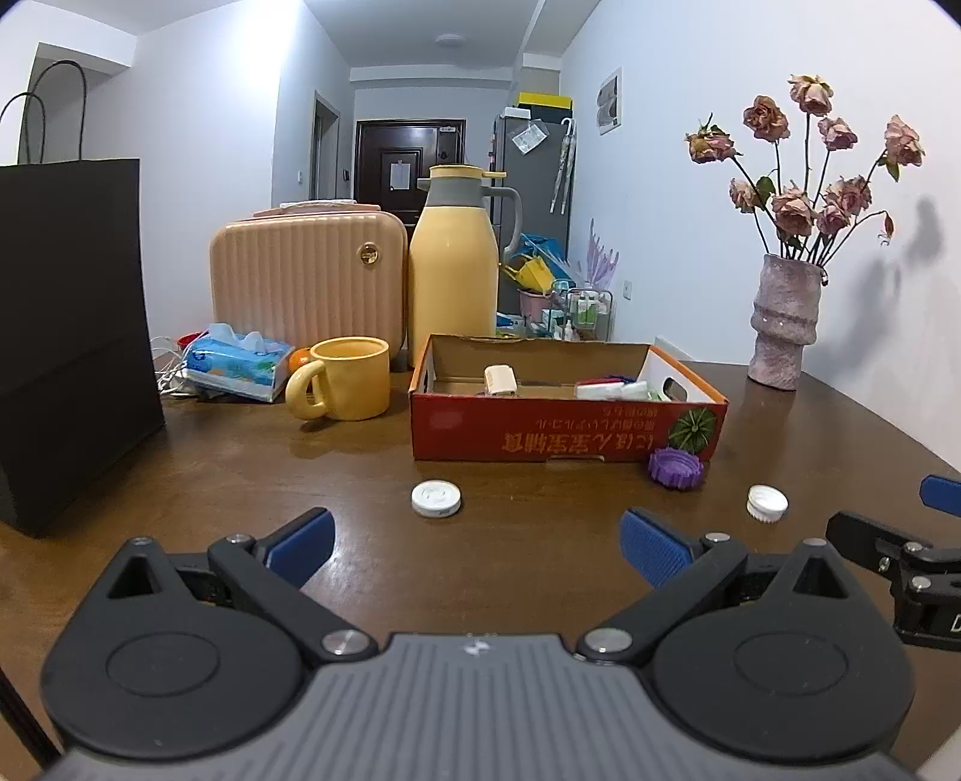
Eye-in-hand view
how wide would u say the flat white lid at (436, 499) is
No need to be exact. Answer: approximately 41 mm
For the yellow mug at (346, 386) and the red cardboard box at (565, 430), which is farther from the camera? Answer: the yellow mug
What distance is the flat white lid at (436, 499) from the camera at? No need to be exact. Answer: approximately 359 mm
distance the yellow mug at (346, 386) and the flat white lid at (436, 499)
No need to be exact. Answer: approximately 198 mm
I want to know how far the white ribbed cap at (767, 503) is from the purple ridged cap at (676, 467). No need to be exact. Answer: approximately 99 mm
